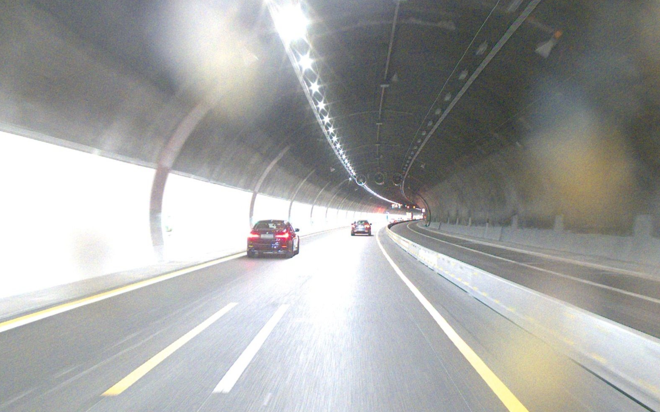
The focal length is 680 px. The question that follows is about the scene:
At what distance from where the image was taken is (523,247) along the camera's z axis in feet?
115

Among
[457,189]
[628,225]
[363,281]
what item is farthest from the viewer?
[457,189]

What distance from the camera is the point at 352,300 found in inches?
509

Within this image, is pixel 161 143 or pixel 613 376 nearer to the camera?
pixel 613 376

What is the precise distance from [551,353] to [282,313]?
4895 mm

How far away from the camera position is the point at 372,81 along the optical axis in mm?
34168

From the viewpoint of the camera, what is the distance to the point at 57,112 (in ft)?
48.2

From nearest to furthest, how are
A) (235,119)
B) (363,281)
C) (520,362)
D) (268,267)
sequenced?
1. (520,362)
2. (363,281)
3. (268,267)
4. (235,119)

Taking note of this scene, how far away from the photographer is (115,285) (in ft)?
51.7

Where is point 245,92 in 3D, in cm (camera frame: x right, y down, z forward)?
(-319, -409, 2586)

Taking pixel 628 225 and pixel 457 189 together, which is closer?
pixel 628 225

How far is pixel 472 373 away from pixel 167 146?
58.0ft

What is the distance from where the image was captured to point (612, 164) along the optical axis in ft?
82.5

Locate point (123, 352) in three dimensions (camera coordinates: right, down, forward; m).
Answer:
(-2.41, 1.63, 8.03)

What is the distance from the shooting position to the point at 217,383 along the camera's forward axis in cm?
646

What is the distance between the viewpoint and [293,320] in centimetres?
1039

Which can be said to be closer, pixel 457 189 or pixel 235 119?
pixel 235 119

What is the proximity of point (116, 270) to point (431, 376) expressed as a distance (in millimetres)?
14294

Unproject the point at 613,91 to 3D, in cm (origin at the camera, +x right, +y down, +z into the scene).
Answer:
(902, -350, 2128)

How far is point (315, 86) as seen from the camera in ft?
102

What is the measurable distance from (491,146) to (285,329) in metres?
32.7

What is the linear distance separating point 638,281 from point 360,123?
33269mm

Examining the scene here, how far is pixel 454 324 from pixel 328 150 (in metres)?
48.0
